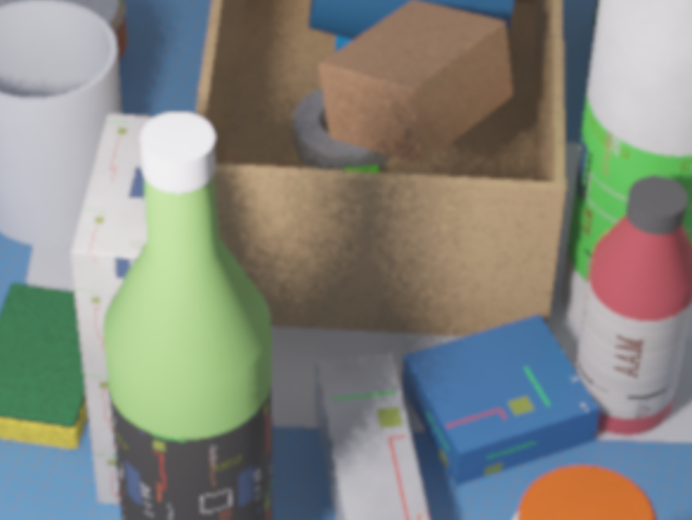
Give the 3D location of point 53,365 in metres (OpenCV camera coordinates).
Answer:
(-0.158, 0.057, 1.192)

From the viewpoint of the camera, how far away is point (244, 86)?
1383 mm

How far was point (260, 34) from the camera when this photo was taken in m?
1.418

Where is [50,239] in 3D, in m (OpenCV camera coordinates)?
(-0.172, -0.011, 1.284)

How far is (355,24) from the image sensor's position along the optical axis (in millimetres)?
1281

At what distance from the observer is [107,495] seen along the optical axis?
1.152m

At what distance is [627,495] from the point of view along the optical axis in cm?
101.5

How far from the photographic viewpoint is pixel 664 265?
1.112 metres

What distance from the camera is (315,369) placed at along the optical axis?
1180 millimetres

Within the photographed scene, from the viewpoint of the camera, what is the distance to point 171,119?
3.025ft

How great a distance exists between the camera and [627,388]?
116.8 centimetres
